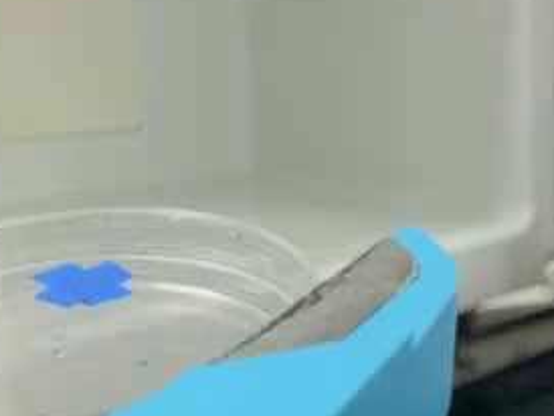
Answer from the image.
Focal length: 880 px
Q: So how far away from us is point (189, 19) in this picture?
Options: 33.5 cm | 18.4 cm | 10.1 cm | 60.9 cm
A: 60.9 cm
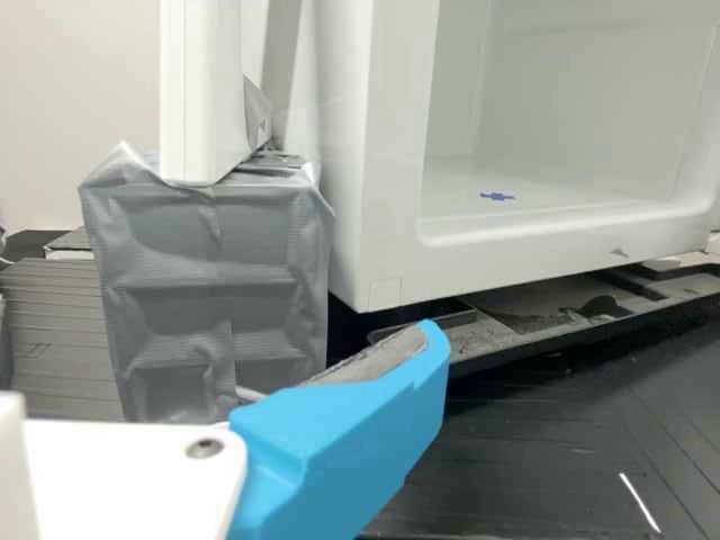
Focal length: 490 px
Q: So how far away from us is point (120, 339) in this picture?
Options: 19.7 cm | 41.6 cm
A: 19.7 cm
